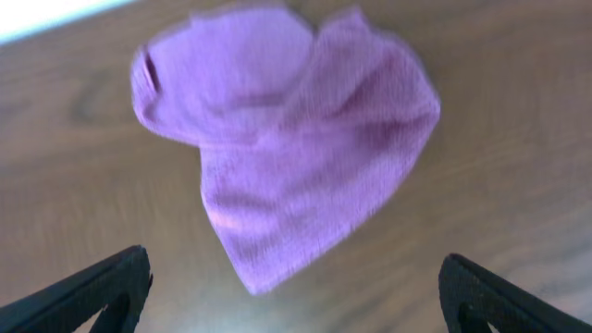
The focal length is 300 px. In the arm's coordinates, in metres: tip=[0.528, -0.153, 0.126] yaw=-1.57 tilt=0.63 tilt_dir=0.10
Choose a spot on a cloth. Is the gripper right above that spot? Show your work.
Cloth: at (302, 106)
Spot straight below the gripper: (307, 246)
Gap right in the picture ≈ -0.002 m
Gap up in the picture ≈ 0.100 m
Picture right, in the arm's axes = (cos(yaw), sin(yaw)) = (cos(-1.57), sin(-1.57)) = (0.001, -1.000)
Picture up, in the arm's axes = (-sin(yaw), cos(yaw)) = (1.000, 0.001)
Move = gap right × picture right + gap up × picture up = -0.002 × (0.001, -1.000) + 0.100 × (1.000, 0.001) = (0.100, 0.002) m
Target = tip + move = (0.528, -0.153) + (0.100, 0.002) = (0.628, -0.151) m
Distance to move = √(0.100² + 0.002²) = 0.100 m
Lined up (within 0.02 m)? 0.100 ≥ 0.02, so no
